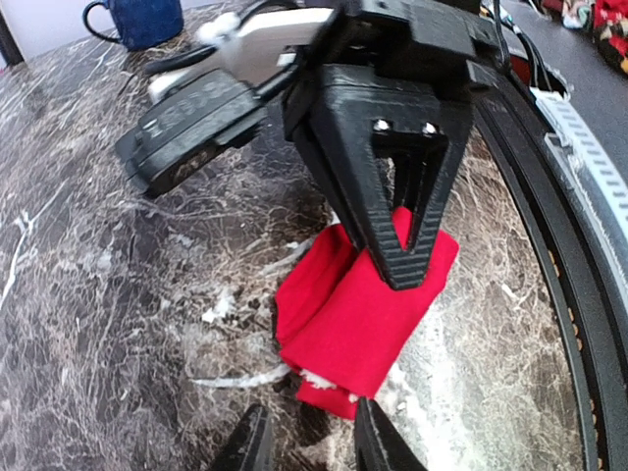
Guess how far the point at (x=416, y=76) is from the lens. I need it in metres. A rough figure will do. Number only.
0.11
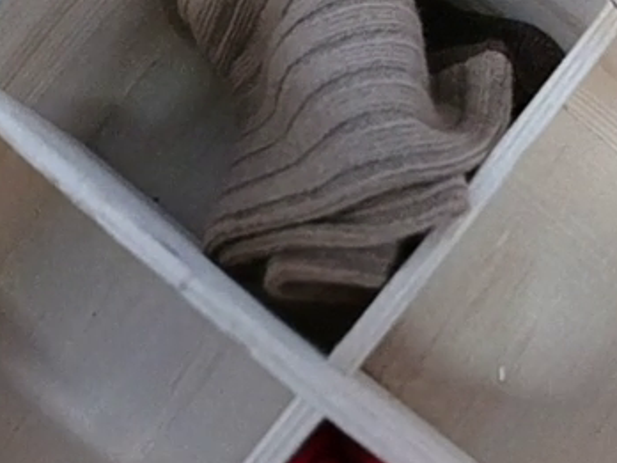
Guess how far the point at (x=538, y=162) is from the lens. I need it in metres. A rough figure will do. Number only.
0.12
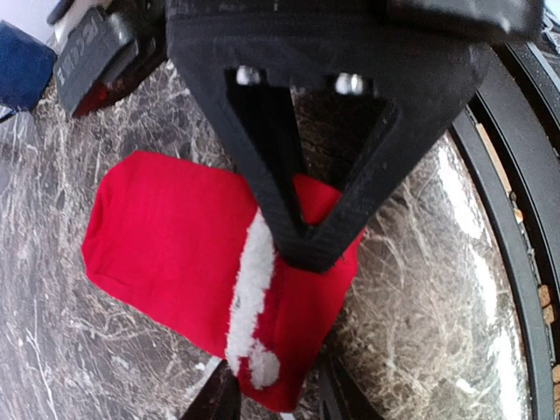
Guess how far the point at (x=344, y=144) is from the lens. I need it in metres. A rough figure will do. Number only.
0.11
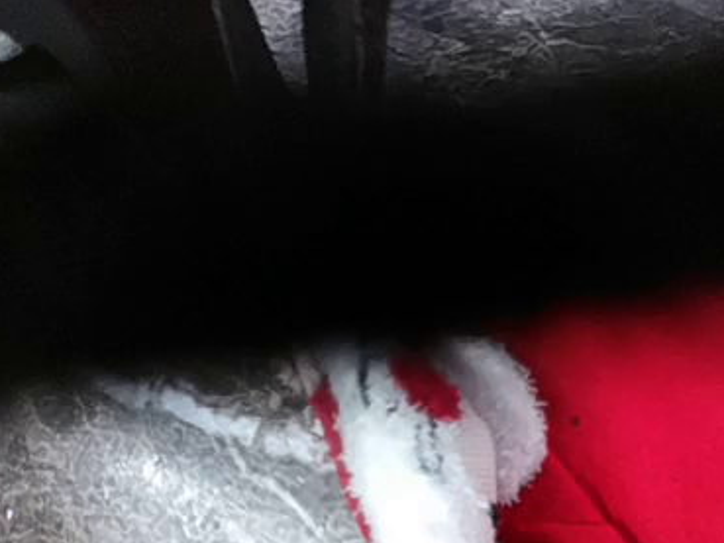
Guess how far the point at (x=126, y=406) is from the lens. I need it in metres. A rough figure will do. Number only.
0.14
